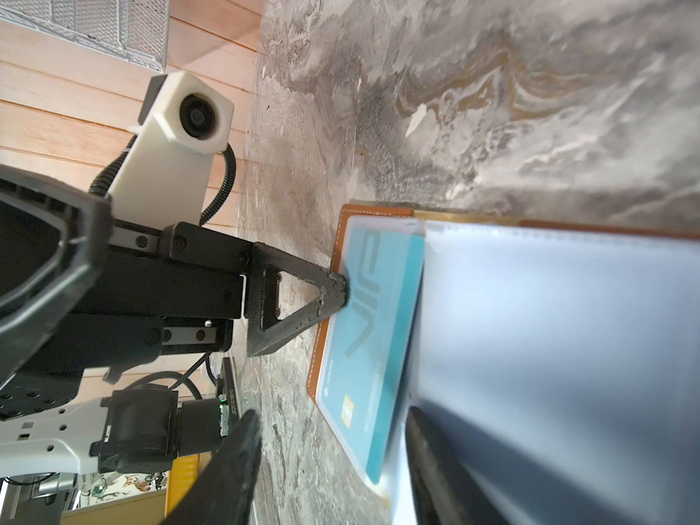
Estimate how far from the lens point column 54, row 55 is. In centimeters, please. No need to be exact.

42cm

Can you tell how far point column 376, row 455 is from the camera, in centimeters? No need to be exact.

11cm

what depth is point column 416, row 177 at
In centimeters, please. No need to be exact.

12cm

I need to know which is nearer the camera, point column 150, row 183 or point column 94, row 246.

point column 94, row 246

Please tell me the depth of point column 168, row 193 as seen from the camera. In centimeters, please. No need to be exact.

15cm

